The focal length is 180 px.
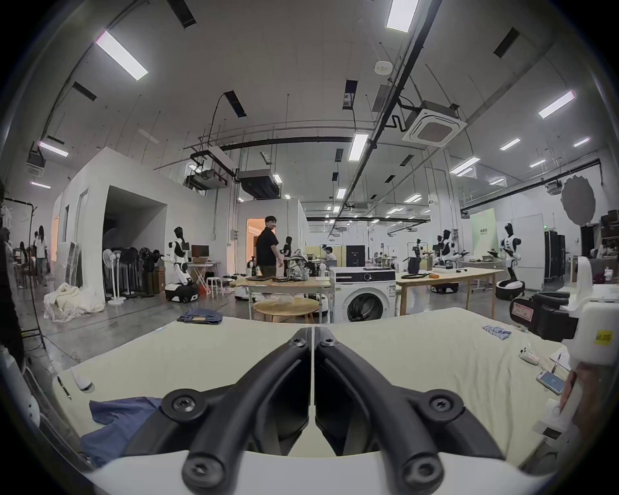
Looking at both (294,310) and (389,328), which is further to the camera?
(294,310)

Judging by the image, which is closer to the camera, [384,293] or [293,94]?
[384,293]

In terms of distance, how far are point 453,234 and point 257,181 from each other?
7.126 meters

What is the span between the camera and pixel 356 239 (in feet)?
28.586

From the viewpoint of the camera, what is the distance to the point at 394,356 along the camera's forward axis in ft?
2.117

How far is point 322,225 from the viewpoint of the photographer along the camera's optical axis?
8832 mm

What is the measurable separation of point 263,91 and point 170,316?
559.4cm

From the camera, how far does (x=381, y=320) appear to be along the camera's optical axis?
1.095 metres

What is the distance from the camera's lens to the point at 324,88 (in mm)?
3675

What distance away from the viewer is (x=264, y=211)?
6.671 meters

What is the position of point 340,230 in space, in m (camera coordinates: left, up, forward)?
(-1.504, 0.845, 8.760)

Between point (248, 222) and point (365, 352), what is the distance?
6713mm

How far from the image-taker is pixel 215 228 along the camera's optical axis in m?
5.907

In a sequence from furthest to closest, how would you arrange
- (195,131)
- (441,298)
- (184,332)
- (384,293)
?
(195,131) → (441,298) → (384,293) → (184,332)

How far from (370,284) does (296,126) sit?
19.040 feet

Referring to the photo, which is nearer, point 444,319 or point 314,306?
point 444,319

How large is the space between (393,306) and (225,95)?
240.37 inches

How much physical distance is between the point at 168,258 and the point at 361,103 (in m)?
6.343

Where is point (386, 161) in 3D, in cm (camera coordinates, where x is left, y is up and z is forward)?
(-356.3, 402.9, 751.7)

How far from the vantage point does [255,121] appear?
16.115ft

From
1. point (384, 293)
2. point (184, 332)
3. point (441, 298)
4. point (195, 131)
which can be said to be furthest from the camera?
point (195, 131)

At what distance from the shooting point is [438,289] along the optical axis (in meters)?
3.604

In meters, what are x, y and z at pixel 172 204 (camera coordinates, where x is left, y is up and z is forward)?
(3.853, 1.220, 4.157)
